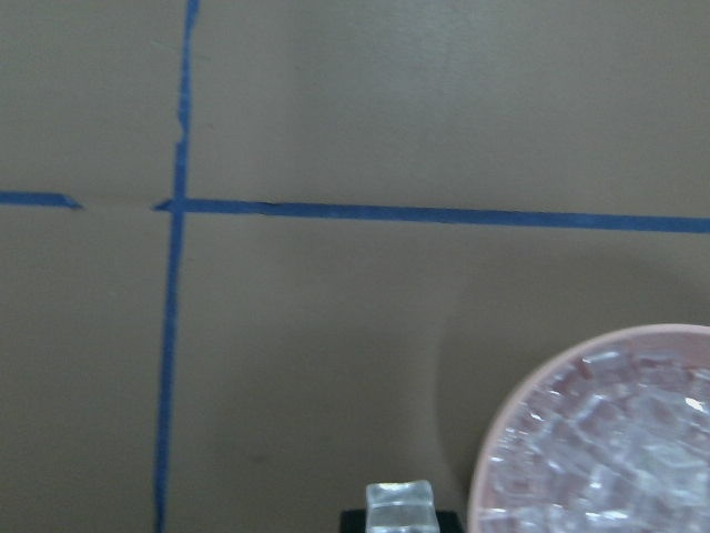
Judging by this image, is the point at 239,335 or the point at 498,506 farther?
the point at 239,335

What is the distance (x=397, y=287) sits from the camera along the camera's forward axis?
1.157 feet

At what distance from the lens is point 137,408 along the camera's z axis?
362 mm

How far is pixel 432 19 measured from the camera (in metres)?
0.363

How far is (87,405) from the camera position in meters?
0.366

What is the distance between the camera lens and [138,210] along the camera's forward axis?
0.371 metres

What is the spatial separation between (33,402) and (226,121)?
246mm

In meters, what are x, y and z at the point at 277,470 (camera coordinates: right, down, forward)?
(-0.054, 0.140, 0.351)

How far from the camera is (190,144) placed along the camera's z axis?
0.371 metres

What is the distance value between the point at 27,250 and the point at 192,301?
0.434 ft

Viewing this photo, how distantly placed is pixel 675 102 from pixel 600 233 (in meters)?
0.103

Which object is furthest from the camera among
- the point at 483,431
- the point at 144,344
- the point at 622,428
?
the point at 144,344

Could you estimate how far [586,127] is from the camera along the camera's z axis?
34.9cm

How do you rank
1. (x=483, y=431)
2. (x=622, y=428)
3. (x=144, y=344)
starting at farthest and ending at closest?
(x=144, y=344), (x=483, y=431), (x=622, y=428)

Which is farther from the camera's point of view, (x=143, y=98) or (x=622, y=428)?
(x=143, y=98)

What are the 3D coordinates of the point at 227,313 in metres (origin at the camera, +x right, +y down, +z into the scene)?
(-0.090, 0.034, 0.361)

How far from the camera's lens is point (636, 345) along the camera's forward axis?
284 millimetres

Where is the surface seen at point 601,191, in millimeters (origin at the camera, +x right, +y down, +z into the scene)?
(165, -49, 345)

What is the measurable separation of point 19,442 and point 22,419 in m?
0.017

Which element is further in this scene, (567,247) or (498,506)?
(567,247)

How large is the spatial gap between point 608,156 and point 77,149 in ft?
1.241

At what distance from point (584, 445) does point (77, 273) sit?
35.3 cm

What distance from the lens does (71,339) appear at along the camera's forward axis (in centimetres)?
37.0
